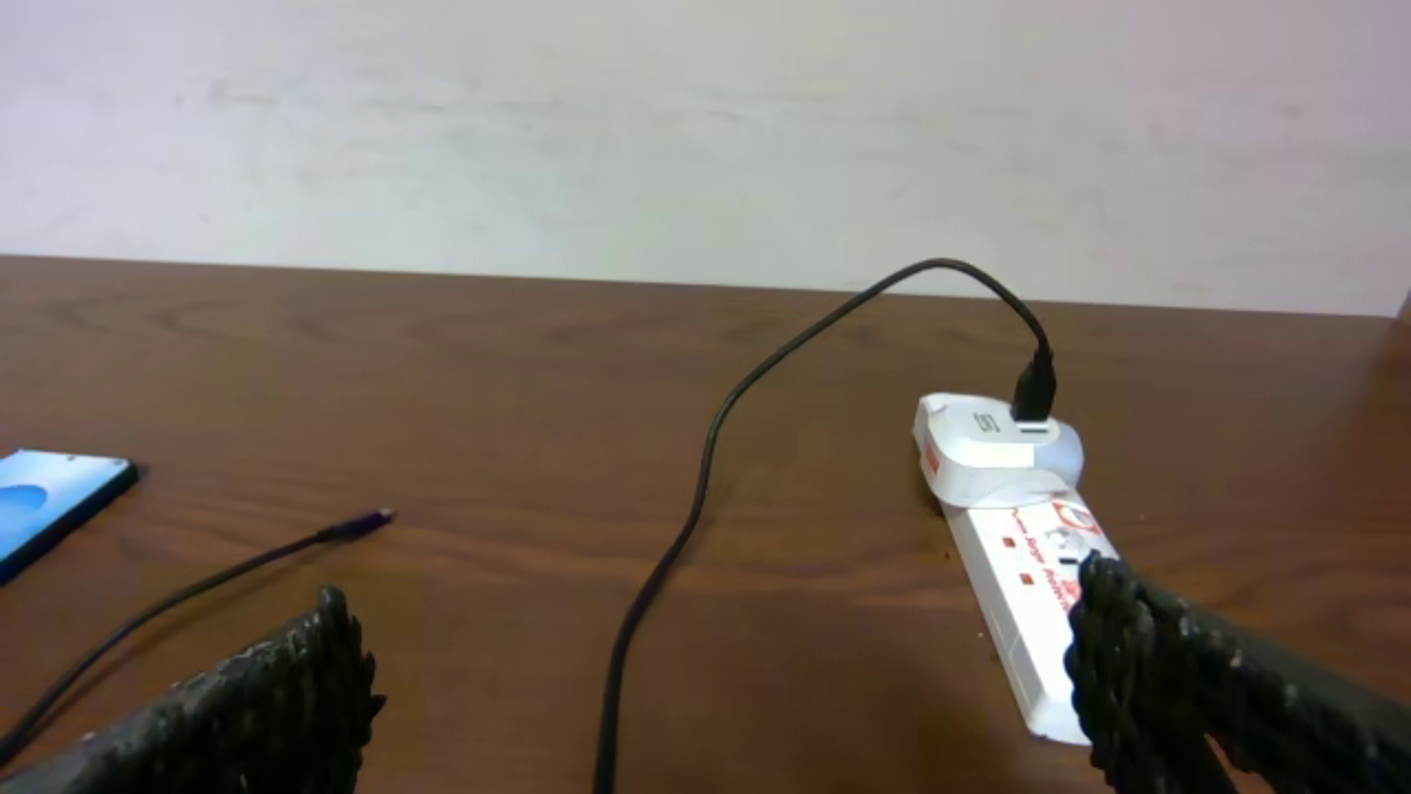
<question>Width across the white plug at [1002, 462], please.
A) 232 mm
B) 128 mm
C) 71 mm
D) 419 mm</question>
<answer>C)</answer>
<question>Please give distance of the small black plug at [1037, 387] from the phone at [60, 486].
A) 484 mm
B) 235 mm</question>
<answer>A)</answer>
